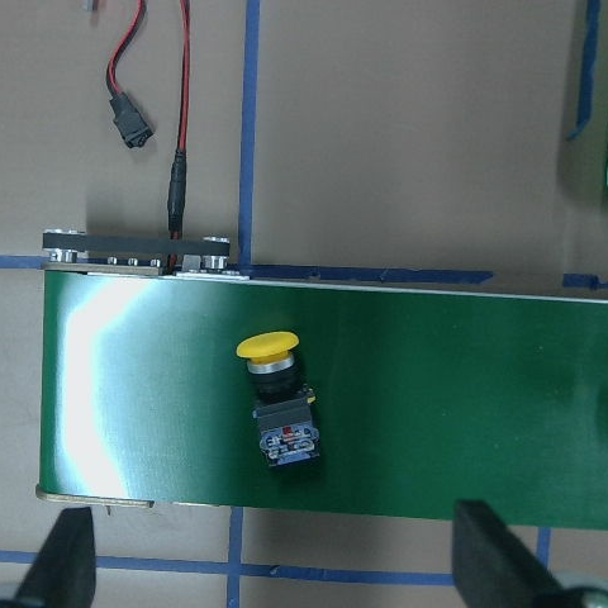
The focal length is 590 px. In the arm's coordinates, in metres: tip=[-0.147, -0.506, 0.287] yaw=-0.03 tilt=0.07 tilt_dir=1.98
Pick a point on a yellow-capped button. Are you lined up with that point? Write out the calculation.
Yellow-capped button: pixel (271, 347)
Where the gripper would land: (255, 381)
Gap right in the picture ≈ 0.010 m
Gap up in the picture ≈ 0.022 m
Picture right, in the arm's axes = (cos(yaw), sin(yaw)) = (cos(-0.03), sin(-0.03)) = (1.000, -0.030)
Picture up, in the arm's axes = (-sin(yaw), cos(yaw)) = (0.030, 1.000)
Move = gap right · picture right + gap up · picture up = 0.010 · (1.000, -0.030) + 0.022 · (0.030, 1.000) = (0.011, 0.022) m
Goal = tip + move = (-0.147, -0.506) + (0.011, 0.022) = (-0.136, -0.484) m
Distance to move = √(0.011² + 0.022²) = 0.025 m
Lined up (within 0.02 m)? 0.025 ≥ 0.02, so no
